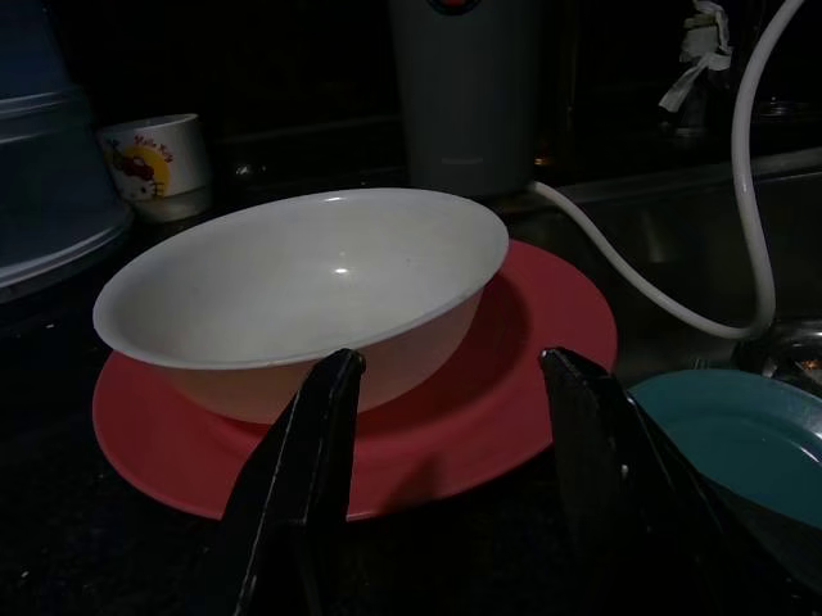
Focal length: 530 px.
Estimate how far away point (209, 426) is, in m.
0.196
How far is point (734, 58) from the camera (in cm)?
47.5
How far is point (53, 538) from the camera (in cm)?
16.9
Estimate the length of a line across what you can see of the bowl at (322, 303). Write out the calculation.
True size ≈ 12.4 cm
Edge pixels: (99, 334), (486, 282)
Size in the image = sqrt((486 - 99)^2 + (334 - 282)^2) = 390 px
